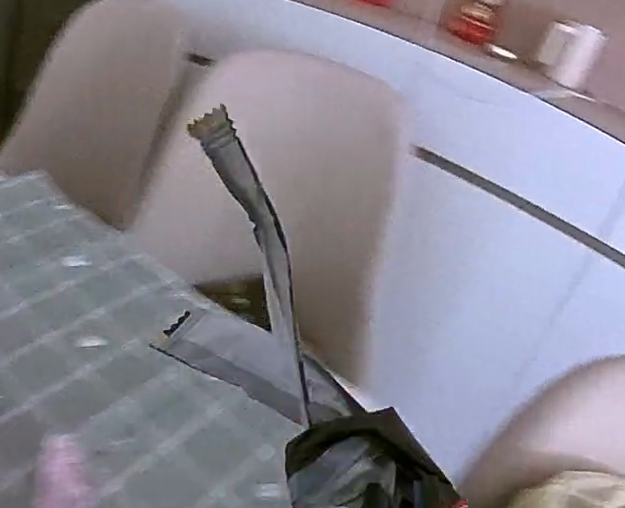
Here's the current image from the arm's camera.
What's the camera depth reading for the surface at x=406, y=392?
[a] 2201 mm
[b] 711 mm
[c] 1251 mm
c
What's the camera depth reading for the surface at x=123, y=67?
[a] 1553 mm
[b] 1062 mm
b
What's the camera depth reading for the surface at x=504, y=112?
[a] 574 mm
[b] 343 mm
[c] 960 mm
c
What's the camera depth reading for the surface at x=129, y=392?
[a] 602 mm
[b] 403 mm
b
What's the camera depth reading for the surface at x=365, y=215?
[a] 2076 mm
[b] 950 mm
b
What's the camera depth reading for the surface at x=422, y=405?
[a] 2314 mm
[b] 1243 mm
b
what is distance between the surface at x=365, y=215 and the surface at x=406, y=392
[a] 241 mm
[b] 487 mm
b
